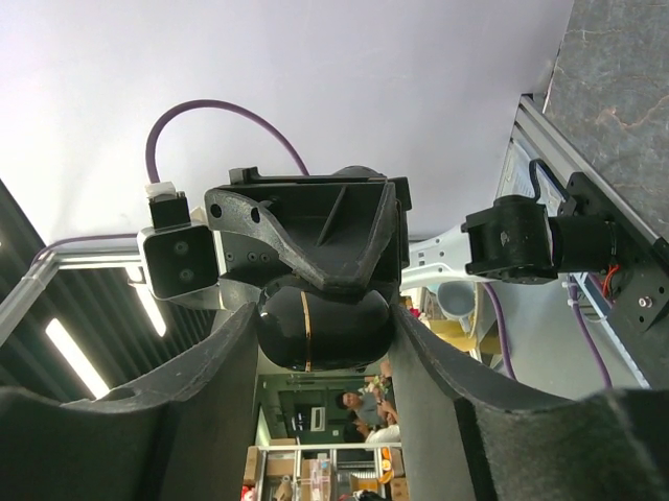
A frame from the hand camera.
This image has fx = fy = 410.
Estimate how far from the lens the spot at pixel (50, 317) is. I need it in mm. 2309 mm.
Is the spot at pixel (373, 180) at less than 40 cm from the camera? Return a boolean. True
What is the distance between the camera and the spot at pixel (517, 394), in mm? 66 mm.
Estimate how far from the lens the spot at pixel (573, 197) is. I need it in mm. 486 mm.
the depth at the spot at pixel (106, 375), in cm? 285.1 cm.
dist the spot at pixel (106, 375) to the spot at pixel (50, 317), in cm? 73.4 cm.
